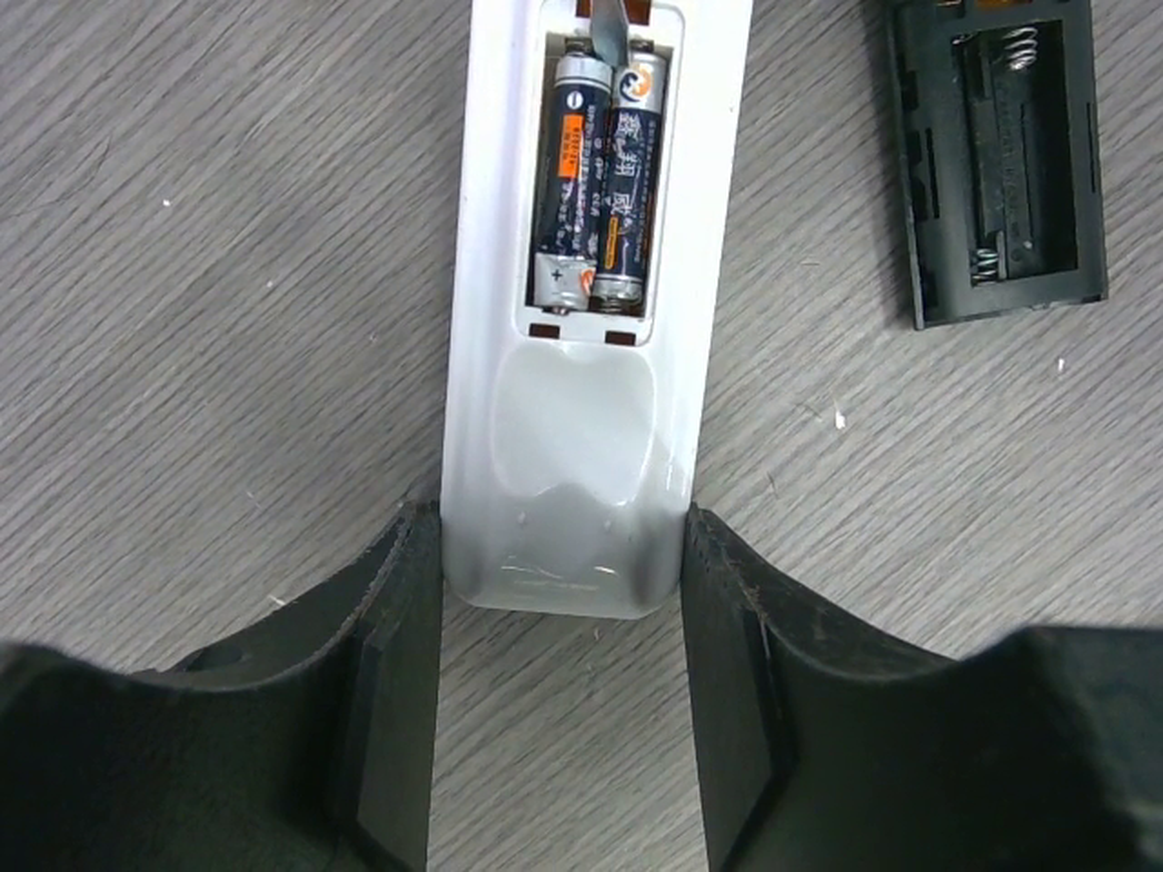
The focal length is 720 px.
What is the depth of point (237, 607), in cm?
15.3
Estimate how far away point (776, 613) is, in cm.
9.0
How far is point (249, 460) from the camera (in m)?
0.150
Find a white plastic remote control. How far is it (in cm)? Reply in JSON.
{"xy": [567, 455], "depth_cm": 13.3}
